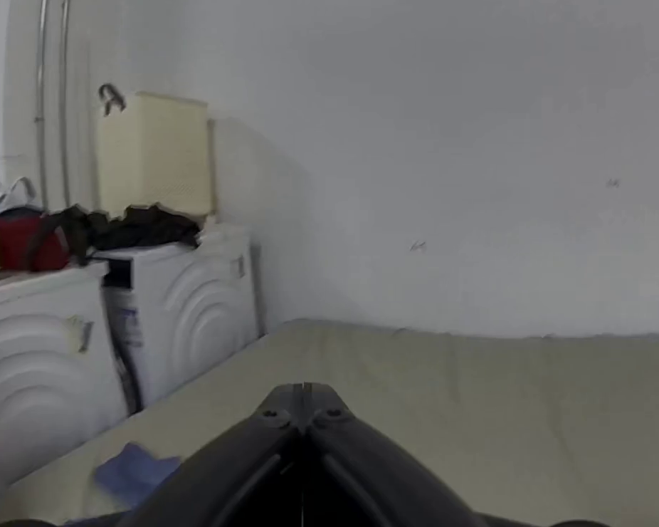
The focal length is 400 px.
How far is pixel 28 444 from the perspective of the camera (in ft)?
2.164

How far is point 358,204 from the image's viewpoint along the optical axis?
4.627 ft

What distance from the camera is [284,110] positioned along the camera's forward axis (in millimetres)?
1448

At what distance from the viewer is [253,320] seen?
1501 mm

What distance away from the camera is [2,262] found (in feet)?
2.346

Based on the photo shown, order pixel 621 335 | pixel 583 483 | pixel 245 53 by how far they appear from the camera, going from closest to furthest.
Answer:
pixel 583 483 → pixel 621 335 → pixel 245 53

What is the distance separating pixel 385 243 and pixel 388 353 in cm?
41.1

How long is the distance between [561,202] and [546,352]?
1.524ft

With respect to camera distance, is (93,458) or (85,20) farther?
(85,20)

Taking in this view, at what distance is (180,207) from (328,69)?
2.437 feet

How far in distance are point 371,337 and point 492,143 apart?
73.0 cm

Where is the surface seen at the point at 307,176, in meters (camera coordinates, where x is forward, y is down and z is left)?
(1.466, -0.319, 0.082)

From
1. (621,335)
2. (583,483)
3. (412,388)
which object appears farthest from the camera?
(621,335)

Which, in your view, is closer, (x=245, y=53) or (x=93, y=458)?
(x=93, y=458)

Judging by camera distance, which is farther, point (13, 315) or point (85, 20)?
point (85, 20)

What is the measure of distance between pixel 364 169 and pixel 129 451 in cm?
110.9

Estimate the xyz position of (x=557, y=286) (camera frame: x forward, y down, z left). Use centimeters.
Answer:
(119.1, 9.2, -73.9)

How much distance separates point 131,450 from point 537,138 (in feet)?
4.434

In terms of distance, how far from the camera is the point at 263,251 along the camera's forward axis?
160.4 centimetres

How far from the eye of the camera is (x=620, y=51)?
0.952 meters

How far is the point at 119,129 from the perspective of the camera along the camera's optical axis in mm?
1227

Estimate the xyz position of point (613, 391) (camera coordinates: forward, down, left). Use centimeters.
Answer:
(78.3, 31.9, -66.4)

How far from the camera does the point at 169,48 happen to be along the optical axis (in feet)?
5.257
